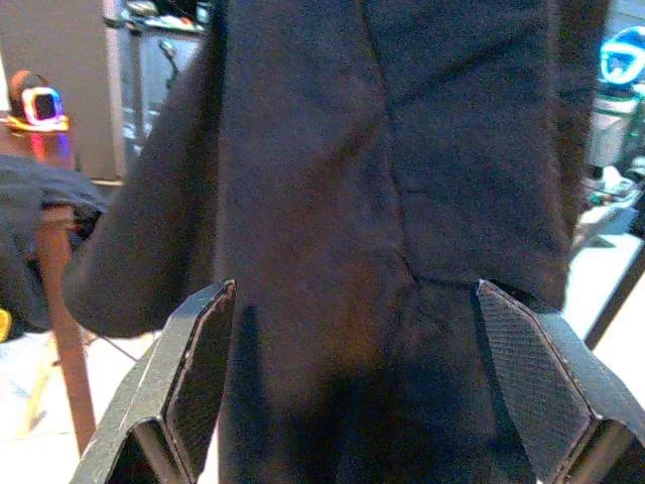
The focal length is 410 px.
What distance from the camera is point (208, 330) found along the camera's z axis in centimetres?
8.7

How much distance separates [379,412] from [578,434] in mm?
73

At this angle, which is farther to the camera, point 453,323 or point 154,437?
point 453,323

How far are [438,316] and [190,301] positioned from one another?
2.87 inches

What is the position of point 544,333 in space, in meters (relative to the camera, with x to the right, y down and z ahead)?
(0.045, 0.019, 0.081)

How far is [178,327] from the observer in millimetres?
84

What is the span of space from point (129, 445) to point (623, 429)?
7.9 centimetres

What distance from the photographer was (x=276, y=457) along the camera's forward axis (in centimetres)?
13.1

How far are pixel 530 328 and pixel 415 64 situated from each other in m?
0.079

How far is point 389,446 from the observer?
0.436ft

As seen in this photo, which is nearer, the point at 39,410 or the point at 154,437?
the point at 154,437

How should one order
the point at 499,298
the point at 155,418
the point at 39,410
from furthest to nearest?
the point at 39,410, the point at 499,298, the point at 155,418

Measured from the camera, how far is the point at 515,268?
114 millimetres

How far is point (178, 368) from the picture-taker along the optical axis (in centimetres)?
7.5

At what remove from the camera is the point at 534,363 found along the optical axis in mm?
83

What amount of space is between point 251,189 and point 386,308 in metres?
0.057

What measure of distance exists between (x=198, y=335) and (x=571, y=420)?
72mm

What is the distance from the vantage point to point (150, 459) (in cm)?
6.7

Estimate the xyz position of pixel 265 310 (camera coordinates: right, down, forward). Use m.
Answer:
(-0.018, 0.023, 0.129)

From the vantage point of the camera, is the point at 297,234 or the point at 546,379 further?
the point at 297,234

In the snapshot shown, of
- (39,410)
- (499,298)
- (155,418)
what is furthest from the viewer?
(39,410)

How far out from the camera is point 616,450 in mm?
66

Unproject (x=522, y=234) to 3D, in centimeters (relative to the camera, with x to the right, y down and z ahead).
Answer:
(5.9, -0.1, 11.9)
